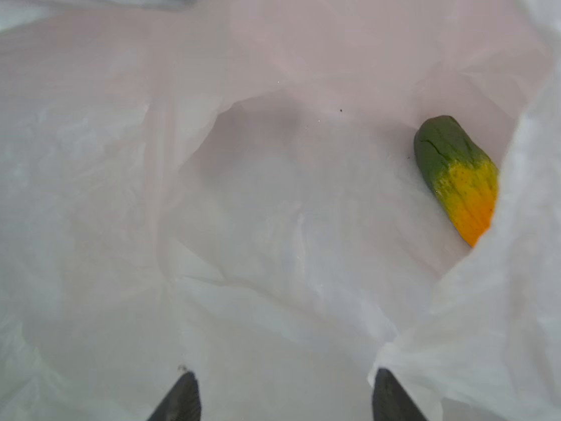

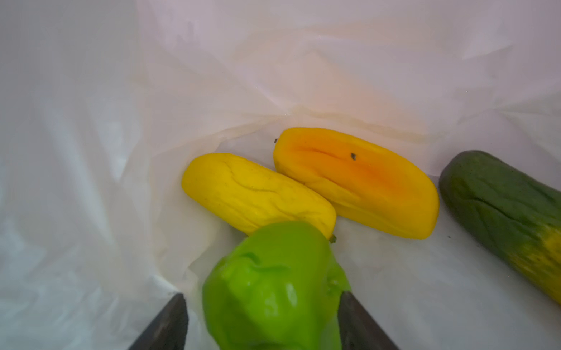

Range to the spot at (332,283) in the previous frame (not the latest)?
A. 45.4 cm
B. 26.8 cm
B
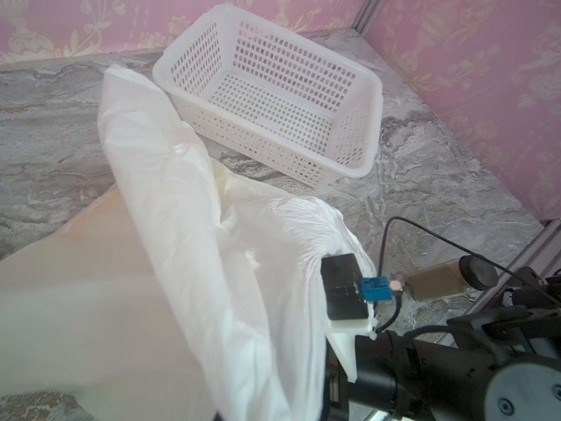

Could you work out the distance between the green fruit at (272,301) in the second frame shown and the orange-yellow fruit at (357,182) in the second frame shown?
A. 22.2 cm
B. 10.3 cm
B
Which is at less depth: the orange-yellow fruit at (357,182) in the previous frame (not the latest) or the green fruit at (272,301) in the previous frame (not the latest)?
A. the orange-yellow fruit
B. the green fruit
B
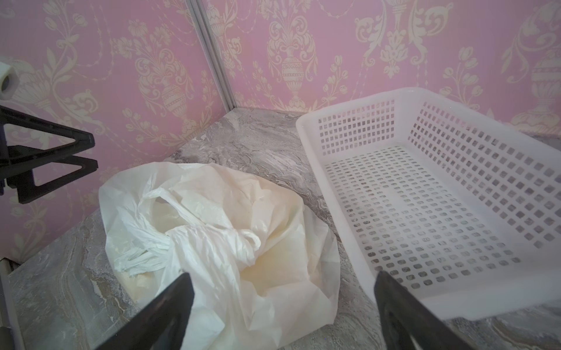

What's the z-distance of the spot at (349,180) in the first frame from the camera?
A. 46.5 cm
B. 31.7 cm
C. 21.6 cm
B
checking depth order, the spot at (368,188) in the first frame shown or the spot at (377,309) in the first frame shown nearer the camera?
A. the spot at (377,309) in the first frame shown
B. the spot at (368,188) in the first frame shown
A
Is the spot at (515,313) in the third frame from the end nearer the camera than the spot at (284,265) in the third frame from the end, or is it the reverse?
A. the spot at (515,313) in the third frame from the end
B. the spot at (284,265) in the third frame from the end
B
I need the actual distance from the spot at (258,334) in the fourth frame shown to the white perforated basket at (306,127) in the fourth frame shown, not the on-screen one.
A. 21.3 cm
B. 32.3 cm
B
